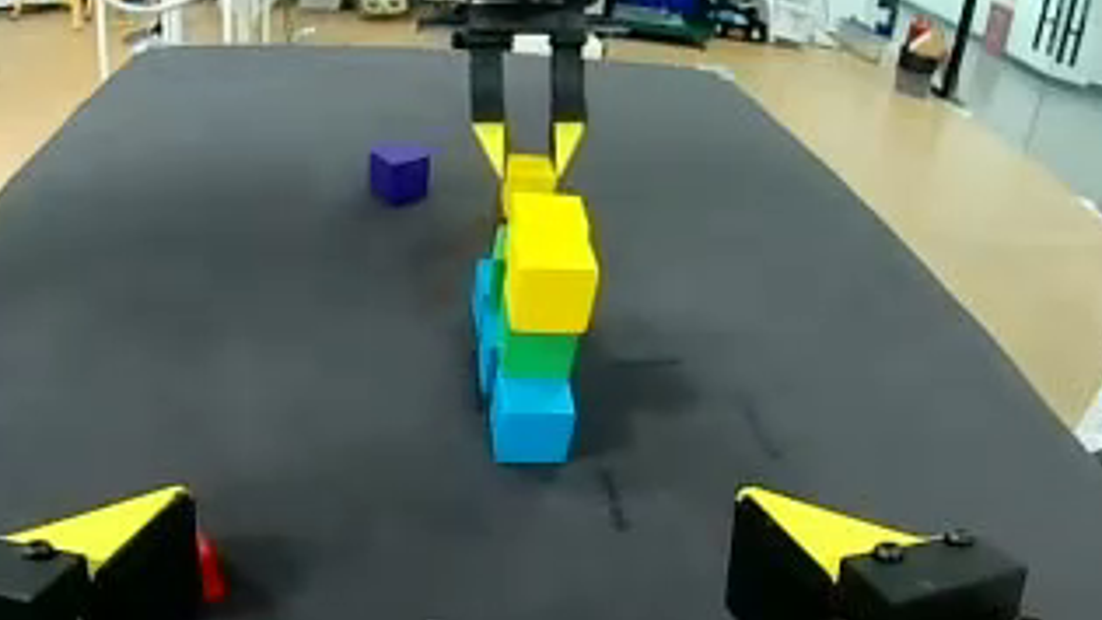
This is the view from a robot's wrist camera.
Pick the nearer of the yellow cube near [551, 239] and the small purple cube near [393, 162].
the yellow cube
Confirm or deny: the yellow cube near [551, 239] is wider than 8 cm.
no
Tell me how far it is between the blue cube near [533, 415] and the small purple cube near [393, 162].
23.8 cm
